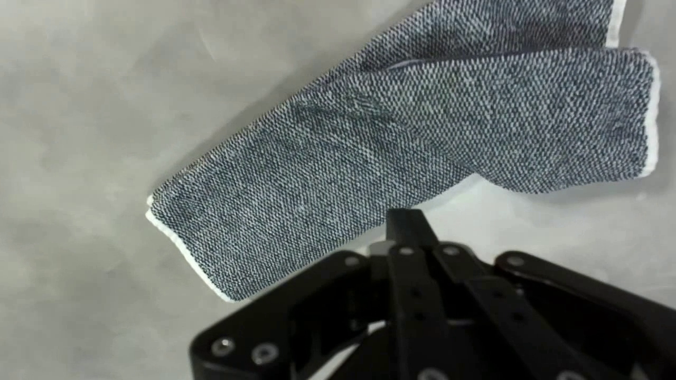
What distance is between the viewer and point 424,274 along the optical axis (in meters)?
0.111

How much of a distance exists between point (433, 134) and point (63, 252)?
379 millimetres

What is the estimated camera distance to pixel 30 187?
0.365m

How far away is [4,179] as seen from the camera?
1.190 feet

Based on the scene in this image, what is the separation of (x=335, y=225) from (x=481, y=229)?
140 millimetres

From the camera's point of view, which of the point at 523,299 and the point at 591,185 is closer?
the point at 523,299

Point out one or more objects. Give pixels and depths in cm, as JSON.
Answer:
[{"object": "towel", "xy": [317, 180], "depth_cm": 32.6}]

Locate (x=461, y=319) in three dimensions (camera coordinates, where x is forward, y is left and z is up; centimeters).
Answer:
(10.3, -3.2, -3.4)

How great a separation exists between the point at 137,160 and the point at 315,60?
0.185 meters

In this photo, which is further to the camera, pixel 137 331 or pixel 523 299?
pixel 137 331

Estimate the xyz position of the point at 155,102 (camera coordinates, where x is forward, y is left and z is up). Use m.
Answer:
(0.331, 0.157, 0.076)

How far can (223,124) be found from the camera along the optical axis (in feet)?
1.102

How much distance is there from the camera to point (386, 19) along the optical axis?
0.303 metres

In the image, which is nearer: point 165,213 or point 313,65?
point 313,65

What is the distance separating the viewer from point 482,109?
0.286m

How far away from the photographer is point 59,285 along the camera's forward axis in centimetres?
40.8

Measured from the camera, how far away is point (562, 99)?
0.915ft

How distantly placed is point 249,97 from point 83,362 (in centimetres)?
37.3
